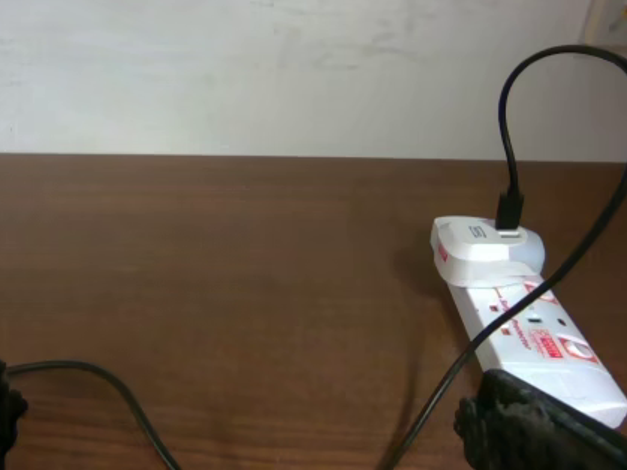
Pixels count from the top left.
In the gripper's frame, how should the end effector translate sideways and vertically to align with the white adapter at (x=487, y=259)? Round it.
right 17 cm / down 10 cm

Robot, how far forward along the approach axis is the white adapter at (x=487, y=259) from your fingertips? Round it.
22 cm

